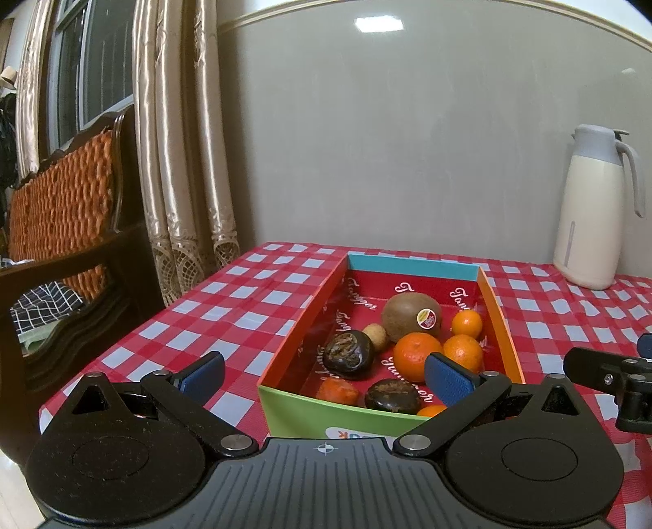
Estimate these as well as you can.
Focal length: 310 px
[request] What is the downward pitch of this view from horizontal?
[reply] 22°.
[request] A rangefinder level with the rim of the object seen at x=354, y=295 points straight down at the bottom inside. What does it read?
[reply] 2.2 inches.
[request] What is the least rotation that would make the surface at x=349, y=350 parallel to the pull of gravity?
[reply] 56°.
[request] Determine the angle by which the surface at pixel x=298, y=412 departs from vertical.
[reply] 1°.
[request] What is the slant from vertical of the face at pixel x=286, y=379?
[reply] 4°.
